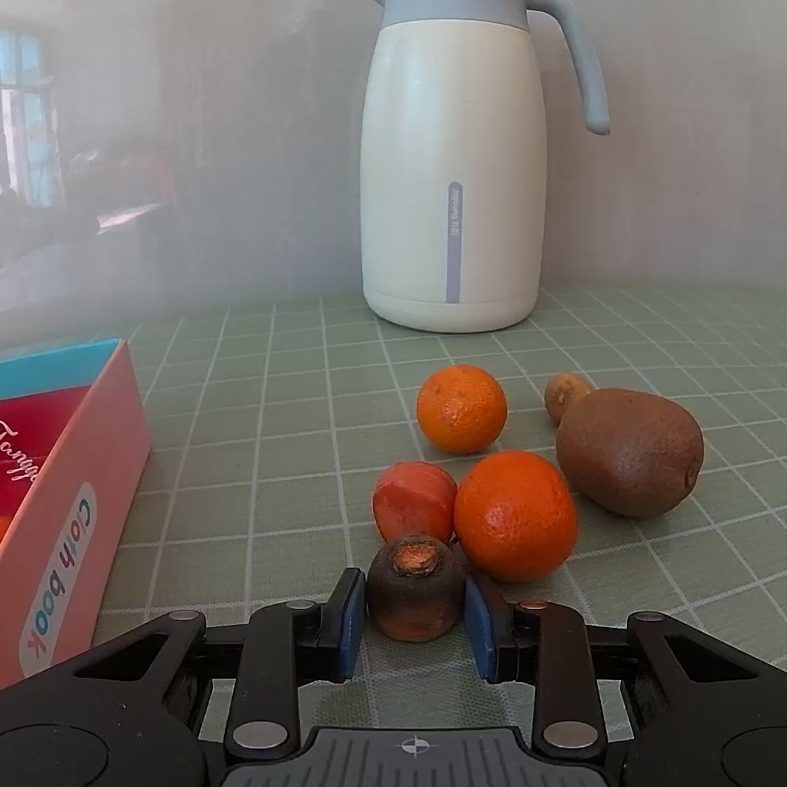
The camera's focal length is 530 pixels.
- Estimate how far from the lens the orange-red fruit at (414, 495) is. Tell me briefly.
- It's roughly 16.7 cm from the lens.
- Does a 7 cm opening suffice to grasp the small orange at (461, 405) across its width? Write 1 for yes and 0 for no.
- 1
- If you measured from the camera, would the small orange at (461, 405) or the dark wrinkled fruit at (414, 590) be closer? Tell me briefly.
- The dark wrinkled fruit.
